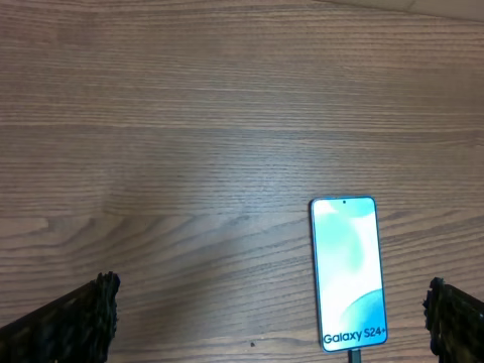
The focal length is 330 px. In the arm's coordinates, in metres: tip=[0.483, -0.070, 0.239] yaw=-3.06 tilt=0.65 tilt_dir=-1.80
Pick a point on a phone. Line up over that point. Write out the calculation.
Phone: at (351, 304)
Spot straight below the gripper: (217, 253)
Error right in the picture ≈ 0.139 m
Error up in the picture ≈ -0.053 m
Picture right, in the arm's axes = (cos(yaw), sin(yaw)) = (cos(-3.06), sin(-3.06)) = (-0.997, -0.082)
Picture up, in the arm's axes = (-sin(yaw), cos(yaw)) = (0.082, -0.997)
Move = error right × picture right + error up × picture up = 0.139 × (-0.997, -0.082) + (-0.053) × (0.082, -0.997) = (-0.143, 0.041) m
Goal = tip + move = (0.483, -0.070) + (-0.143, 0.041) = (0.340, -0.029) m
Length of the move = √((-0.143)² + 0.041²) = 0.149 m
Already lined up (within 0.02 m)? 0.149 ≥ 0.02, so no
